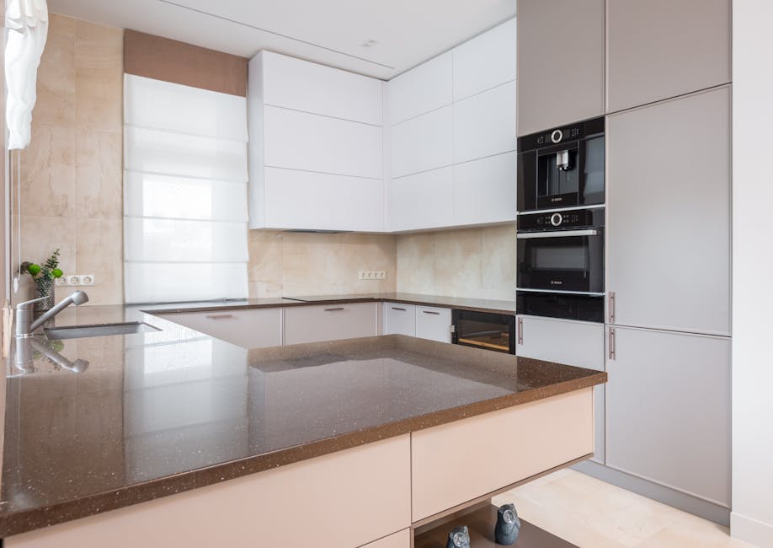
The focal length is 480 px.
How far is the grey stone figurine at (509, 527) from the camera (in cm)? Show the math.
Edge pixels: (510, 503), (505, 545)
Physical span ≈ 10.5 cm
Span in the image = √((510 - 505)² + (545 - 503)²) = 42 px
Depth = focal length × physical span / span in the image = 480 × 10.5 / 42 = 120.0 cm
